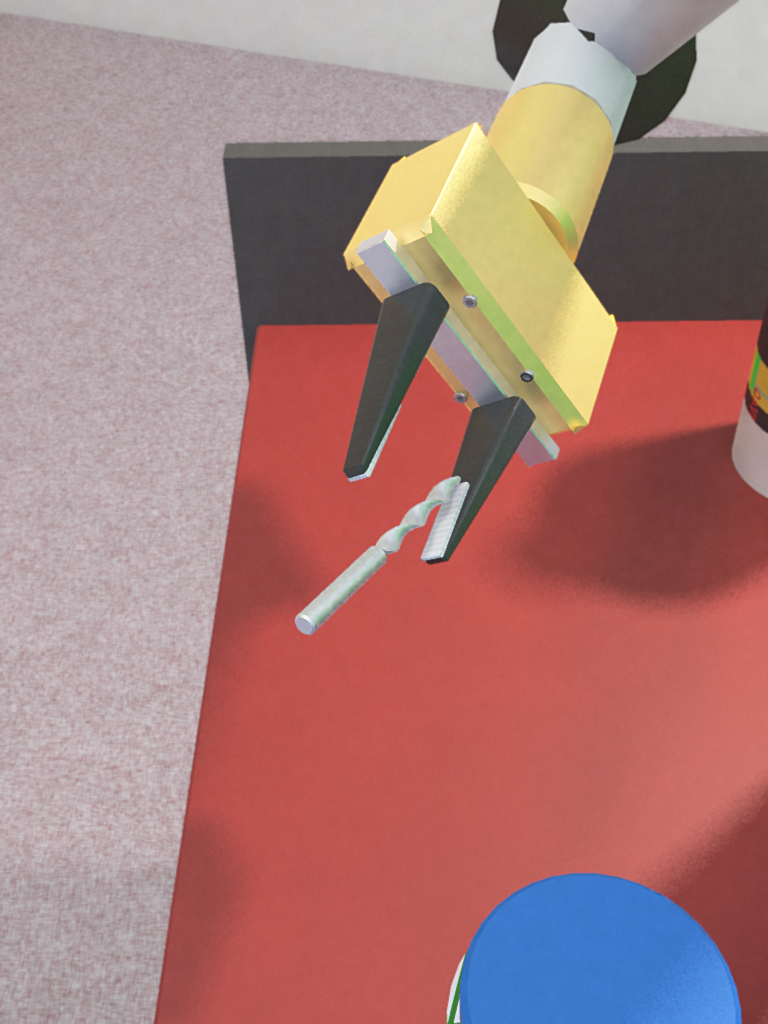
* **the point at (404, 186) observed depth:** 396 mm.
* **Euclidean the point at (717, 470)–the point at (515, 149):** 319 mm.
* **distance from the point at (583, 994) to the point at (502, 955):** 26 mm.
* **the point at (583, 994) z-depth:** 346 mm.
